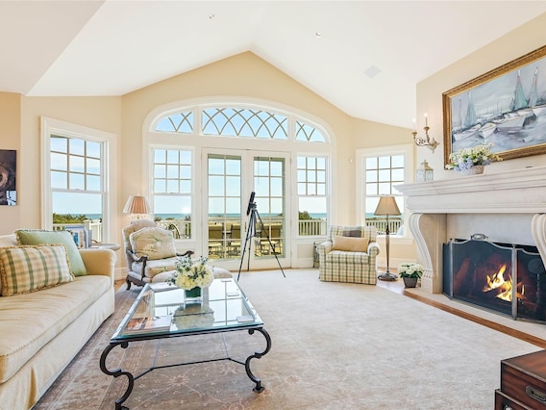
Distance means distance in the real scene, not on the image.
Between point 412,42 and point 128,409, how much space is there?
177 inches

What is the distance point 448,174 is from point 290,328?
9.07ft

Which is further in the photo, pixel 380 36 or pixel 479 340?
pixel 380 36

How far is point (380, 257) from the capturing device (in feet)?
19.7

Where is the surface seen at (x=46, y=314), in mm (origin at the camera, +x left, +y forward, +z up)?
(1416, 2003, -683)

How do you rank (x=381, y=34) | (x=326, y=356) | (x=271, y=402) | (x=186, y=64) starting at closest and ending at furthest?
(x=271, y=402) → (x=326, y=356) → (x=381, y=34) → (x=186, y=64)

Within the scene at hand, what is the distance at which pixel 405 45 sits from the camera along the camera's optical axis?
3.96 metres

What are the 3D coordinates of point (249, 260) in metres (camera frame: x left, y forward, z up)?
(0.43, 5.82, -1.01)

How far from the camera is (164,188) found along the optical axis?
5472 mm

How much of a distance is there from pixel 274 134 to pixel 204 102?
1390 mm

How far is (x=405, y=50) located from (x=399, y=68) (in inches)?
14.7

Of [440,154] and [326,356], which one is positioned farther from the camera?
[440,154]

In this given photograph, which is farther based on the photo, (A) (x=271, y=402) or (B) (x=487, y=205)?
(B) (x=487, y=205)

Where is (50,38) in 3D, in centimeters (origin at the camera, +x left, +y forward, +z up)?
(213, 306, 159)

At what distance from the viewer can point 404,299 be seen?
3879 millimetres

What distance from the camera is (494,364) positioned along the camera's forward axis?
7.38 feet

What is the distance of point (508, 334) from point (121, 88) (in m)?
5.67

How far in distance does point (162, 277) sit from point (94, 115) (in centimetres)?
286

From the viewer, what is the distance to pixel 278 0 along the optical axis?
163 inches

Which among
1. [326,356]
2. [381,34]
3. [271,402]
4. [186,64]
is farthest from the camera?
[186,64]

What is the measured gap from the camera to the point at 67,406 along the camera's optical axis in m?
1.80

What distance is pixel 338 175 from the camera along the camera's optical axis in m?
6.25

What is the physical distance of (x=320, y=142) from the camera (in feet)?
20.5
